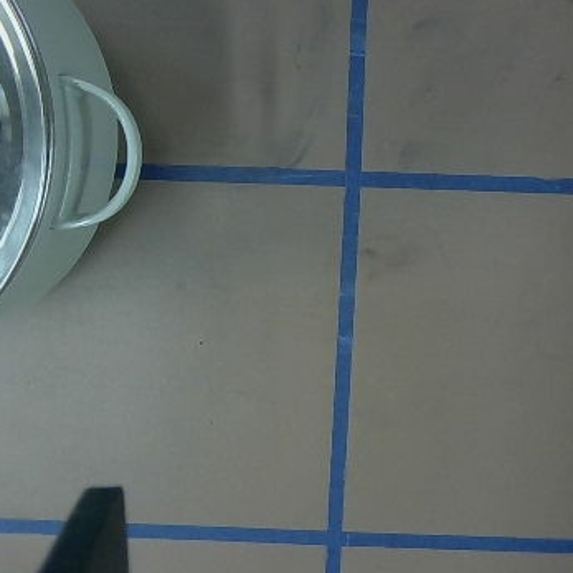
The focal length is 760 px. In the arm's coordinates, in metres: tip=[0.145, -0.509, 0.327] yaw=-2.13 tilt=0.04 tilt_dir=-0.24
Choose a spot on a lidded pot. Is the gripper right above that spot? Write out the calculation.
Lidded pot: at (37, 283)
Where the gripper would land: (323, 280)
Gap right in the picture ≈ -0.149 m
Gap up in the picture ≈ 0.014 m
Picture right, in the arm's axes = (cos(yaw), sin(yaw)) = (cos(-2.13), sin(-2.13)) = (-0.531, -0.848)
Picture up, in the arm's axes = (-sin(yaw), cos(yaw)) = (0.848, -0.531)
Move = gap right × picture right + gap up × picture up = -0.149 × (-0.531, -0.848) + 0.014 × (0.848, -0.531) = (0.091, 0.119) m
New position = tip + move = (0.145, -0.509) + (0.091, 0.119) = (0.236, -0.390) m
Length of the move = √(0.091² + 0.119²) = 0.150 m
Lined up (within 0.02 m)? 0.150 ≥ 0.02, so no
